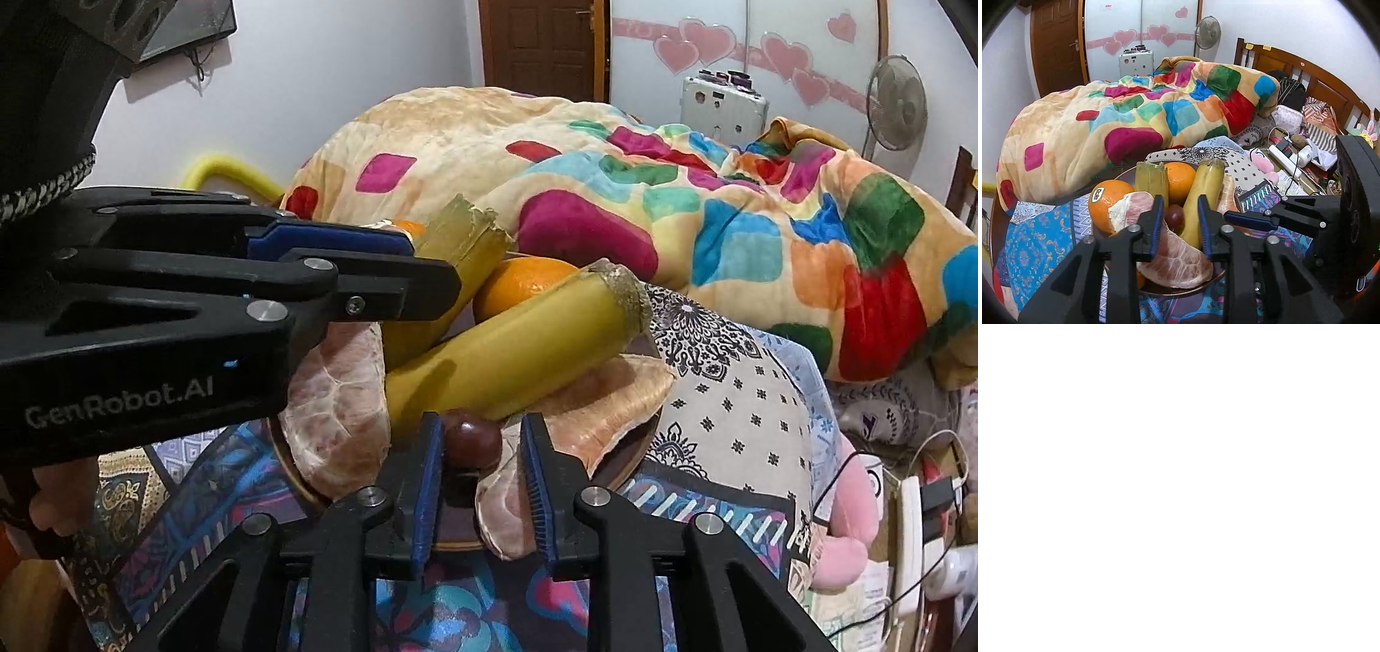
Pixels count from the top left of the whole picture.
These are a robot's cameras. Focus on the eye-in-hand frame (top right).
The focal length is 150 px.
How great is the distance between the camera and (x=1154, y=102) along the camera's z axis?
19.38 inches

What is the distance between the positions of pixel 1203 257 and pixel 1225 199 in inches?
3.16

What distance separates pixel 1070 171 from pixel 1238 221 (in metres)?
0.39

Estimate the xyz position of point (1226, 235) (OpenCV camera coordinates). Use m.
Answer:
(0.024, 0.040, 0.072)

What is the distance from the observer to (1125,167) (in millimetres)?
380

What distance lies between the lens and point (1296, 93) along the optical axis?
724mm

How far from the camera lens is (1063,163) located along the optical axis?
12.59 inches

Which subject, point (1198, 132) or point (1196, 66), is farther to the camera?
point (1196, 66)

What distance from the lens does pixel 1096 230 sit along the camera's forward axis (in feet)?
0.51

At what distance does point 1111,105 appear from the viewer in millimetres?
472

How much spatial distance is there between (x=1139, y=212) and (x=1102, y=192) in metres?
0.06

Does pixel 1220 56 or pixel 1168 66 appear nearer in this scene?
pixel 1168 66

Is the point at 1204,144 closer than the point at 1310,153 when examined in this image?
Yes

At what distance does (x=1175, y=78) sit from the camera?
0.80 metres

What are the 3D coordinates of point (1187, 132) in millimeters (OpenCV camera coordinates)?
(18, -85, 462)

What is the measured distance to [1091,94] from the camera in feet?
1.97

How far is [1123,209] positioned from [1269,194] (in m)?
0.22

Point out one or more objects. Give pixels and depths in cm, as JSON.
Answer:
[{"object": "plate", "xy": [1123, 176], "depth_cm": 22.1}, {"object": "pomelo segment", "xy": [1178, 259], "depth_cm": 11.2}]
